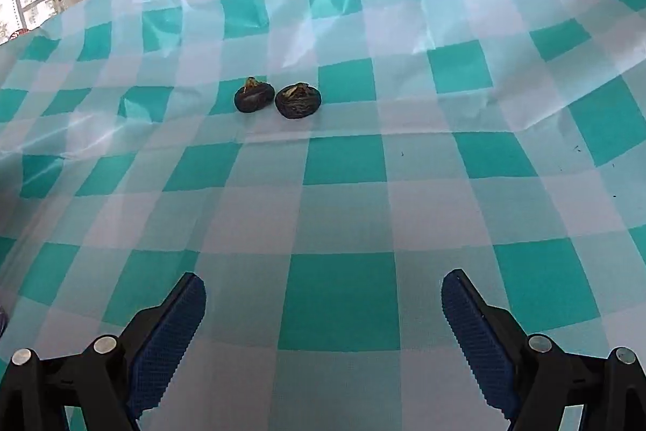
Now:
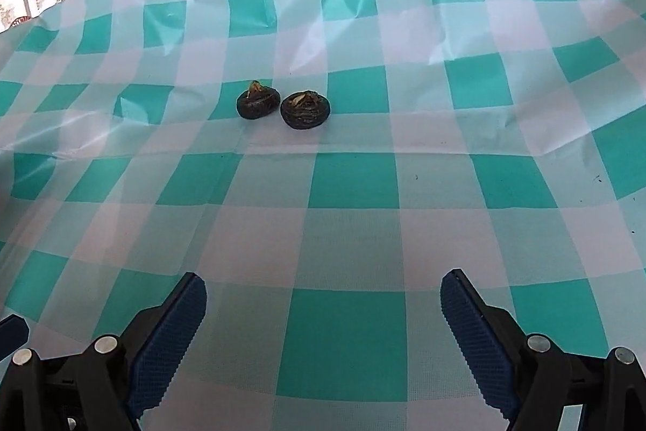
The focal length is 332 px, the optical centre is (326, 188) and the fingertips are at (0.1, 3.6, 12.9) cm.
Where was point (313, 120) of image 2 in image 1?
[306, 109]
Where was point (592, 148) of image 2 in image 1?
[569, 121]
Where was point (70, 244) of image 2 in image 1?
[81, 233]
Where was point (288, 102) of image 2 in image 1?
[282, 94]
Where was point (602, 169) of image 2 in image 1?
[580, 139]
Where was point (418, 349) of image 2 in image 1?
[409, 304]
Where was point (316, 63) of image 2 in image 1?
[307, 58]
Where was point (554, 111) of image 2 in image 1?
[531, 90]
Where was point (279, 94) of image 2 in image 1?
[273, 88]
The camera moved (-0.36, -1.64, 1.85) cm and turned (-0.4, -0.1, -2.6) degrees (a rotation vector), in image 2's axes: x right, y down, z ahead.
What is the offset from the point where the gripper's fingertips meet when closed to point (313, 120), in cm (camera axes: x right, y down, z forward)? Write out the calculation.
Match in image 1: (306, 109)
Lens distortion: too large to triangulate
Depth ≈ 26.3 cm
Right of the camera = (x - centre x) × depth / focal length = (313 - 326) × 26.3 / 332 = -1.0 cm
Down from the camera = (y - centre y) × depth / focal length = (120 - 188) × 26.3 / 332 = -5.4 cm
Offset = (right, down, depth) - fingertips = (-1.0, -5.4, 26.3) - (0.1, 3.6, 12.9) = (-1.1, -9.0, 13.4) cm
Between the fingers? no
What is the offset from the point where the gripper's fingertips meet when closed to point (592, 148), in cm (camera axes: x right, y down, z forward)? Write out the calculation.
Match in image 1: (569, 121)
Lens distortion: too large to triangulate
Depth ≈ 19.0 cm
Right of the camera ≈ 20.1 cm
Down from the camera ≈ -3.0 cm
Offset = (right, down, depth) - fingertips = (20.1, -3.0, 19.0) - (0.1, 3.6, 12.9) = (20.0, -6.6, 6.1) cm
Between the fingers? no
